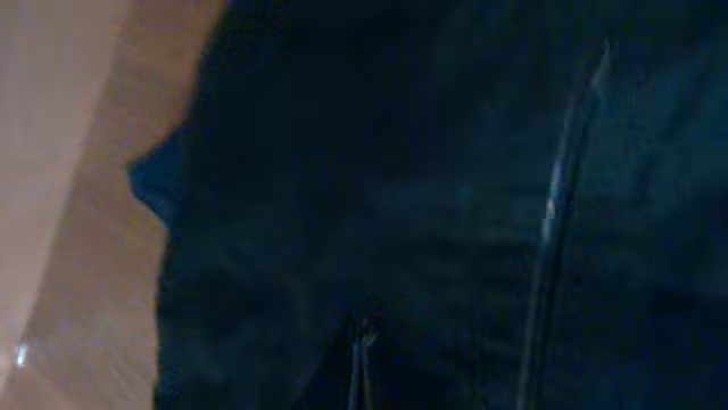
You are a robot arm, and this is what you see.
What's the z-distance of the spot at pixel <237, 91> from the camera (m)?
about 0.268 m
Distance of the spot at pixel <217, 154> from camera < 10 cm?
no
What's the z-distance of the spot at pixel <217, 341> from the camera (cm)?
about 25.7 cm
